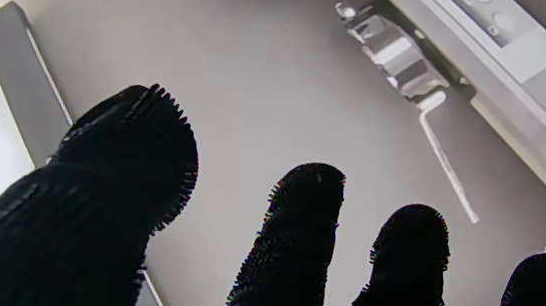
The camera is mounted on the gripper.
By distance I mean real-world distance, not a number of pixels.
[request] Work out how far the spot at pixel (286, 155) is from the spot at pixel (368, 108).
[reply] Approx. 9.0cm.
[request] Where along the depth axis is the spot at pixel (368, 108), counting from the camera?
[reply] Approx. 51.2cm.
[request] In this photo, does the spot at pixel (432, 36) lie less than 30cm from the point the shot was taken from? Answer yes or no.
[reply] No.
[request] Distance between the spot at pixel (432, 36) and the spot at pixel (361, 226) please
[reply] Approx. 19.9cm.
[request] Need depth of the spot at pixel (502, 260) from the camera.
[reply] Approx. 43.0cm.
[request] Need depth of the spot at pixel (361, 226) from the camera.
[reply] Approx. 47.3cm.
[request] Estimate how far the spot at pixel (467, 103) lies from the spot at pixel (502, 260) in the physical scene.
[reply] Approx. 14.5cm.
